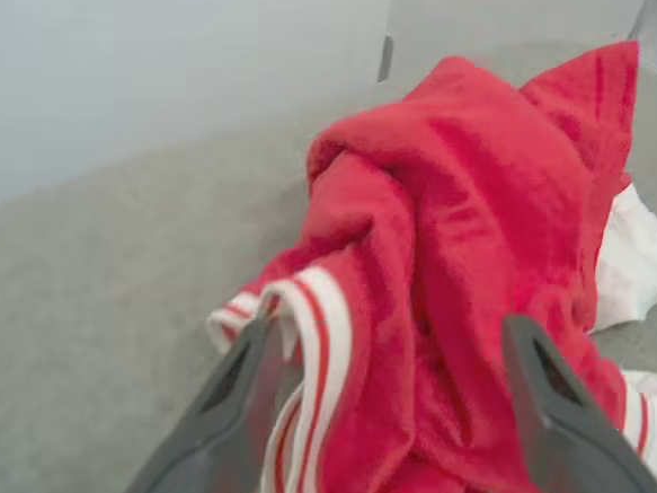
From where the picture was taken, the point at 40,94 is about 38.1 cm away.
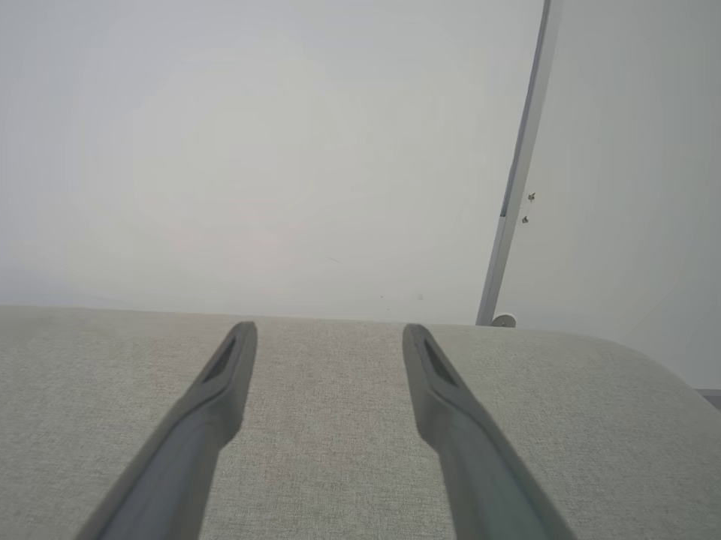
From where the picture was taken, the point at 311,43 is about 48.4 cm away.
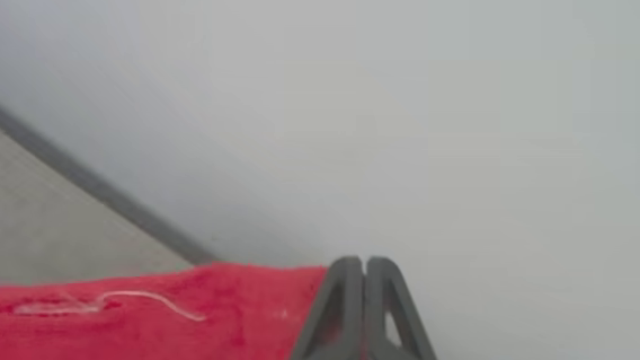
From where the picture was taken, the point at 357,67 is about 30.0 cm away.
